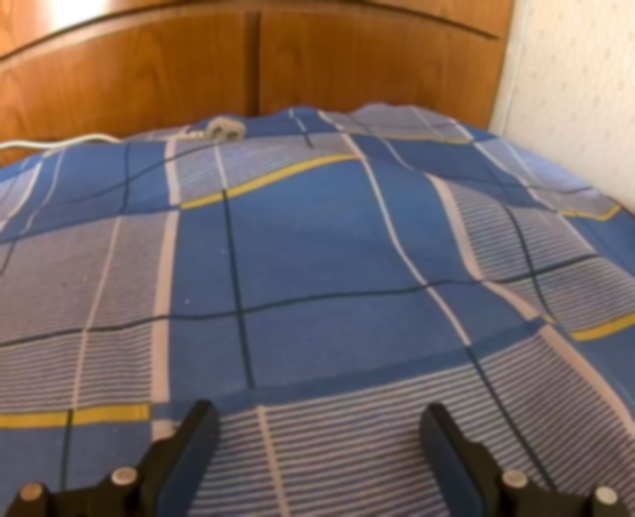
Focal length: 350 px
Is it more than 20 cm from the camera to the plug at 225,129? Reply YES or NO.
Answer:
YES
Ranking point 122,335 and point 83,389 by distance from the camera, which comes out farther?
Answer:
Point 122,335
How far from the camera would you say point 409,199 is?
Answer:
21.4 cm
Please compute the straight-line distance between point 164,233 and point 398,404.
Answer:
17.0 cm
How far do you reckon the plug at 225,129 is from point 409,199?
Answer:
19.5 cm
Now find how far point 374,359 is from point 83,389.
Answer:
12.5 cm
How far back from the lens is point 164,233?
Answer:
20.6 cm
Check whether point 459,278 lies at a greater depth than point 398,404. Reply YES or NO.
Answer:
YES
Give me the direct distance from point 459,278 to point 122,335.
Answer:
18.0 cm
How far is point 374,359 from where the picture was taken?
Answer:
13.9 cm
